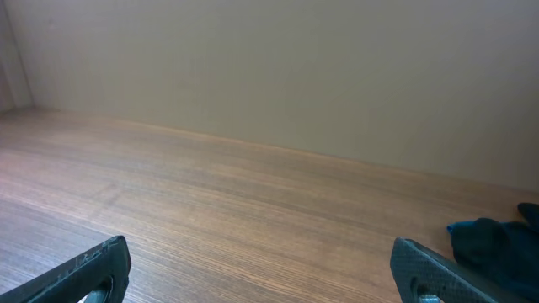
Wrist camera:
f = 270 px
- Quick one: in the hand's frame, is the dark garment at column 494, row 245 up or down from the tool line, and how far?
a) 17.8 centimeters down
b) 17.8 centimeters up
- a) 17.8 centimeters down
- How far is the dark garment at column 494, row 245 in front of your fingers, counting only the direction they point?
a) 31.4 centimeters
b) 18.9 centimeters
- b) 18.9 centimeters
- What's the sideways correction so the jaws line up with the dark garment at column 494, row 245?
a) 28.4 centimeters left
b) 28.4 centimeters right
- b) 28.4 centimeters right
